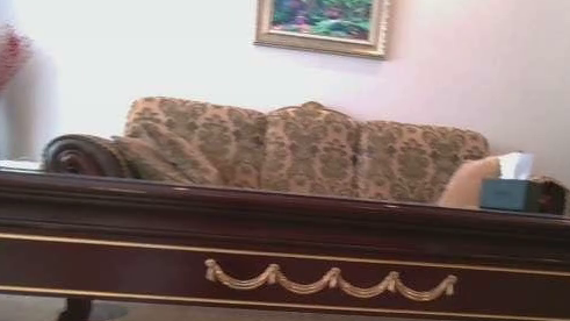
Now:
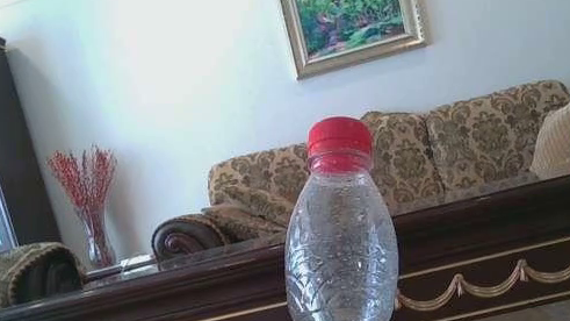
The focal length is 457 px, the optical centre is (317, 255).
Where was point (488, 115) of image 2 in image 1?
[416, 144]
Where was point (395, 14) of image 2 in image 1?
[365, 19]
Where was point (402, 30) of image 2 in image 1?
[366, 37]
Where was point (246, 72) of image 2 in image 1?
[203, 16]
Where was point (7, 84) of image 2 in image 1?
out of view
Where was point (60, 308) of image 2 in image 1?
out of view
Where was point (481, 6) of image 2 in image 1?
[441, 44]
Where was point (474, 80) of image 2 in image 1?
[414, 108]
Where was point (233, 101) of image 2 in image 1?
[181, 40]
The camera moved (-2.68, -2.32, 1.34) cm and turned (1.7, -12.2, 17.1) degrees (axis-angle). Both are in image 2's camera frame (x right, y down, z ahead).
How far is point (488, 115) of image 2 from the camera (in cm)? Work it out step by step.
Same point in image 1: (416, 144)
Lens distortion: small
Without the rotation = (416, 144) rotated by (-1.7, 12.2, -17.1) degrees = (483, 111)
Parallax in x = 483 − 488 = -5 px, too small to triangulate
Estimated depth ≈ 239.9 cm
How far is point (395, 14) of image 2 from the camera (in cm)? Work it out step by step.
Same point in image 1: (365, 19)
Lens distortion: small
Without the rotation = (365, 19) rotated by (-1.7, 12.2, -17.1) degrees = (392, 11)
Parallax in x = 392 − 395 = -3 px, too small to triangulate
Estimated depth ≈ 267.5 cm
